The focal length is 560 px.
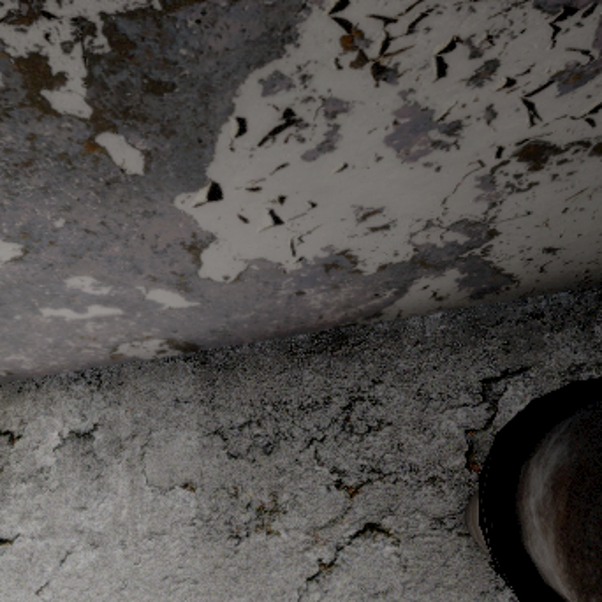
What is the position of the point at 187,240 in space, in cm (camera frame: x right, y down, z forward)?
(-72, -37, 349)

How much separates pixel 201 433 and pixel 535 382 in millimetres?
2868

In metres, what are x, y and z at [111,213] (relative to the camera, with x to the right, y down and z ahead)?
(-1.08, -0.49, 3.11)

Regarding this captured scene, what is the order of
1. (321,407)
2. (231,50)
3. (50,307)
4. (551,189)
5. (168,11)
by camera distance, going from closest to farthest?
(168,11) < (231,50) < (551,189) < (50,307) < (321,407)

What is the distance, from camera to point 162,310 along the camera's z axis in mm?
4479

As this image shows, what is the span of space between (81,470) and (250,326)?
2.35m

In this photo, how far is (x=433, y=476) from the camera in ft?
15.4

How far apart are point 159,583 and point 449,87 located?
178 inches

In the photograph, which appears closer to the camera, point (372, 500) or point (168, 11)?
point (168, 11)

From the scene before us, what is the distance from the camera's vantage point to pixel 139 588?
480 cm

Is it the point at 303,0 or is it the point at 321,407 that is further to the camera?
the point at 321,407

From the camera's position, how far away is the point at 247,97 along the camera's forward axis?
2.47 metres

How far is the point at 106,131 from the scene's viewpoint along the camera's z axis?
2.51m

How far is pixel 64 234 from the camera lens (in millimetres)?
3244

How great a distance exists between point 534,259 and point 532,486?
3.25 m

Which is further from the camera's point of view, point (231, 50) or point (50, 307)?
point (50, 307)

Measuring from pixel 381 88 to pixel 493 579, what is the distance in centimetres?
365

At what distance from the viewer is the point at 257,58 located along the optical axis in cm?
229

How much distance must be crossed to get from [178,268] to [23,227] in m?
1.06

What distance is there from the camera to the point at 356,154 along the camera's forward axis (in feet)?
9.63

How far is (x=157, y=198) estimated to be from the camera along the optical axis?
9.96 ft

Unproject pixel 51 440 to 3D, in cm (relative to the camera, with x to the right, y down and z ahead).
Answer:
(-266, 149, 554)

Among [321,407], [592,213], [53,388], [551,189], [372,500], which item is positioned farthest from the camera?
[53,388]
